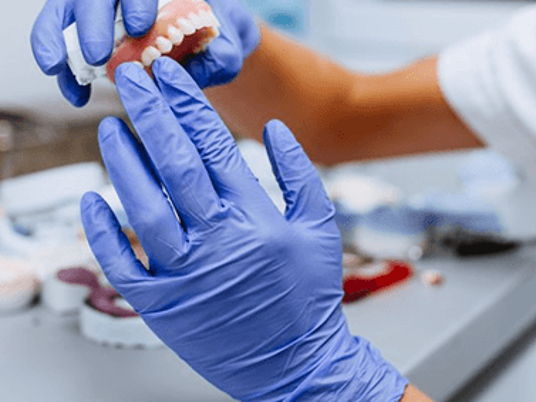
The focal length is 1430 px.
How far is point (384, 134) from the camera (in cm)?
97.5
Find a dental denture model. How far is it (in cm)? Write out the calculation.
Pixel: (162, 39)
Edges: (68, 64), (213, 14)
Apparent size = √((213 − 68)² + (64 − 14)²) = 153 px
Actual size ≈ 7.5 cm
Distance from the camera = focal length × actual size ÷ apparent size = 1430 × 7.5 ÷ 153 = 70.1 cm
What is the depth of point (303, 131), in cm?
96.0
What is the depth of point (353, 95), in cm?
97.6
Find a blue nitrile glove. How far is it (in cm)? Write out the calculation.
Pixel: (228, 252)
Edges: (117, 70), (336, 399)
Apparent size = √((336 − 117)² + (399 − 70)²) = 395 px
Actual size ≈ 18.3 cm
Distance from the camera = focal length × actual size ÷ apparent size = 1430 × 18.3 ÷ 395 = 66.3 cm
